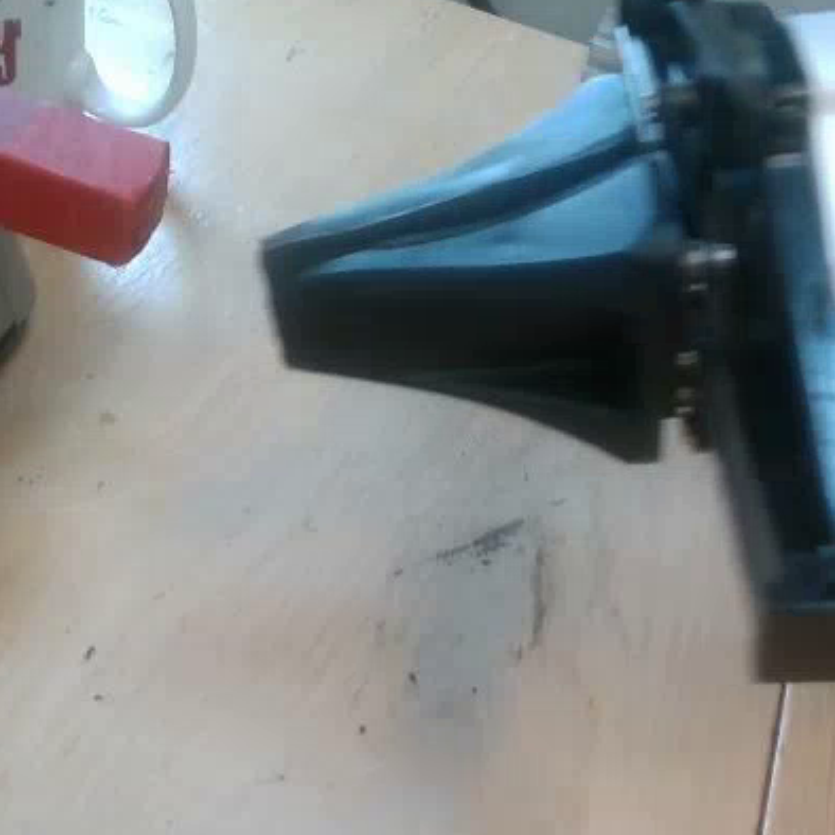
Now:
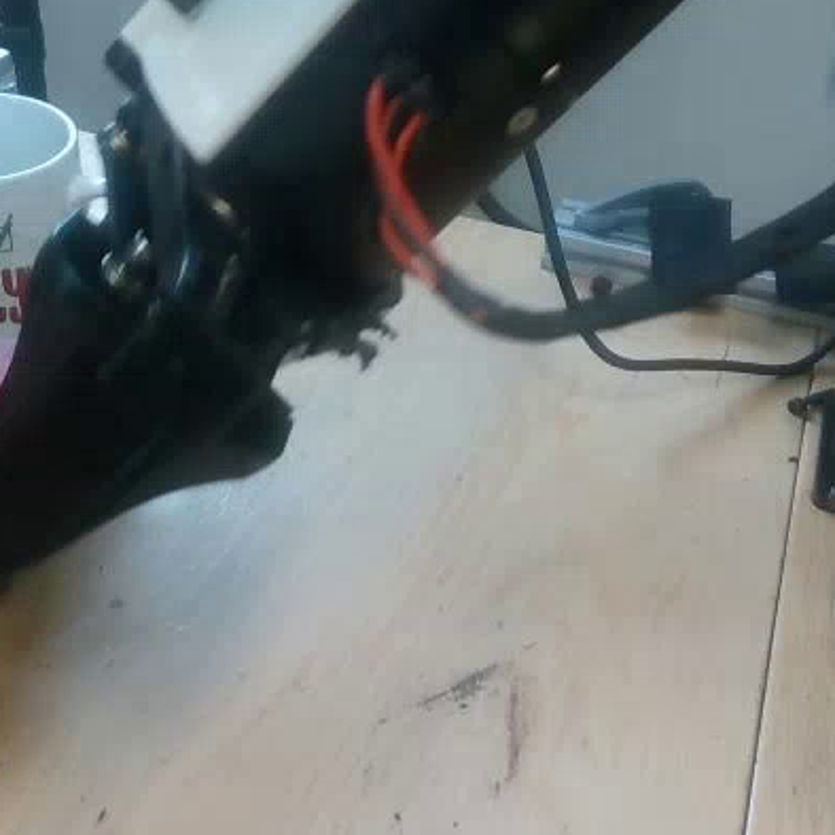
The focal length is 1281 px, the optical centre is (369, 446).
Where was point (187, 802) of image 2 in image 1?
[184, 644]
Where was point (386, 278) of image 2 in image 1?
moved
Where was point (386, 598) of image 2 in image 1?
[405, 437]
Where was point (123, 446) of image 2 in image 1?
moved
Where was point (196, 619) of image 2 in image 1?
[196, 443]
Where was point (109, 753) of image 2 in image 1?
[98, 584]
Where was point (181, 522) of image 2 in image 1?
[180, 332]
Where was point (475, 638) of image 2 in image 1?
[500, 489]
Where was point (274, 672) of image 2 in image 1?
[281, 509]
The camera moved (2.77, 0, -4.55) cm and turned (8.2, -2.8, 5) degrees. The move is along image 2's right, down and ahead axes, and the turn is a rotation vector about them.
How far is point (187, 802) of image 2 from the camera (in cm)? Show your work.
In image 1: (184, 644)
Lens distortion: small
Corrected for the turn = (184, 644) rotated by (-8.2, 2.8, -5) degrees = (269, 849)
Disparity in x = 269 − 187 = 82 px
Pixels from centre = 269 − 369 = -100 px
Depth = (focal length × move right − pixels from centre × move ahead) ÷ disparity = (1281 × 2.77 − (-100) × (-4.55)) ÷ 82 = (3548.37 − 455) ÷ 82 = 3093.37 ÷ 82 = 37.7 cm
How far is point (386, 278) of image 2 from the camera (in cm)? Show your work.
In image 1: it moved, so can't triangulate
Depth ≈ 25.4 cm
